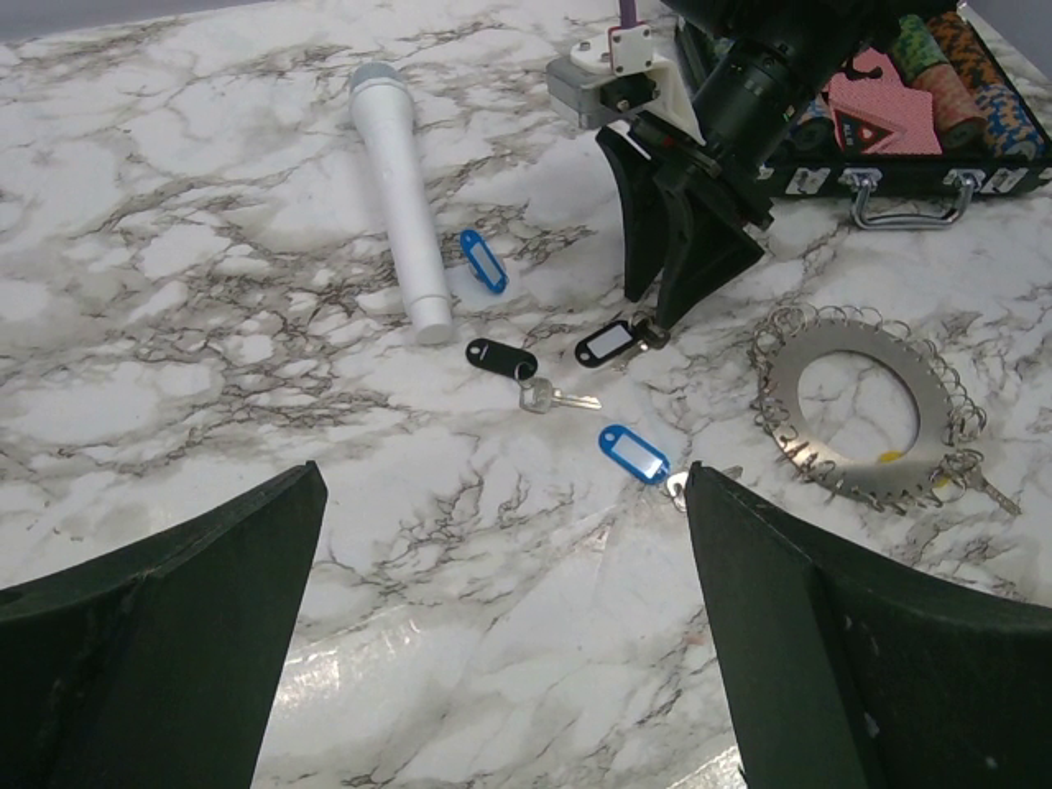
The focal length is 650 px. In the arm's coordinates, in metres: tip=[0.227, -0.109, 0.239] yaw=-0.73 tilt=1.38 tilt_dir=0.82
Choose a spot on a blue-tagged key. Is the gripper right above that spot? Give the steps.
Blue-tagged key: at (487, 267)
Spot straight below the gripper: (472, 639)
Gap right in the image: about 0.000 m
Gap up in the image: about 0.239 m
Image right, in the arm's axes = (cos(yaw), sin(yaw)) = (cos(-0.73), sin(-0.73)) = (0.745, -0.667)
Image up, in the arm's axes = (-sin(yaw), cos(yaw)) = (0.667, 0.745)
Move = gap right * image right + gap up * image up = 0.000 * (0.745, -0.667) + 0.239 * (0.667, 0.745) = (0.159, 0.178) m
New position = tip + move = (0.227, -0.109) + (0.159, 0.178) = (0.386, 0.069) m
Length of the move = sqrt(0.159^2 + 0.178^2) = 0.239 m
Lined up (within 0.02 m)? 0.239 >= 0.02, so no
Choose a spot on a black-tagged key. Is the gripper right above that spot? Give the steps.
Black-tagged key: at (487, 354)
Spot straight below the gripper: (472, 639)
Gap right in the image: about 0.002 m
Gap up in the image: about 0.178 m
Image right, in the arm's axes = (cos(yaw), sin(yaw)) = (cos(-0.73), sin(-0.73)) = (0.745, -0.667)
Image up, in the arm's axes = (-sin(yaw), cos(yaw)) = (0.667, 0.745)
Move = gap right * image right + gap up * image up = 0.002 * (0.745, -0.667) + 0.178 * (0.667, 0.745) = (0.120, 0.131) m
New position = tip + move = (0.227, -0.109) + (0.120, 0.131) = (0.347, 0.022) m
Length of the move = sqrt(0.120^2 + 0.131^2) = 0.178 m
Lined up (within 0.02 m)? 0.178 >= 0.02, so no
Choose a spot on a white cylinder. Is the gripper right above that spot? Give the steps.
White cylinder: at (382, 102)
Spot straight below the gripper: (472, 639)
Gap right in the image: about -0.081 m
Gap up in the image: about 0.359 m
Image right, in the arm's axes = (cos(yaw), sin(yaw)) = (cos(-0.73), sin(-0.73)) = (0.745, -0.667)
Image up, in the arm's axes = (-sin(yaw), cos(yaw)) = (0.667, 0.745)
Move = gap right * image right + gap up * image up = -0.081 * (0.745, -0.667) + 0.359 * (0.667, 0.745) = (0.179, 0.321) m
New position = tip + move = (0.227, -0.109) + (0.179, 0.321) = (0.406, 0.212) m
Length of the move = sqrt(0.179^2 + 0.321^2) = 0.368 m
Lined up (within 0.02 m)? 0.368 >= 0.02, so no
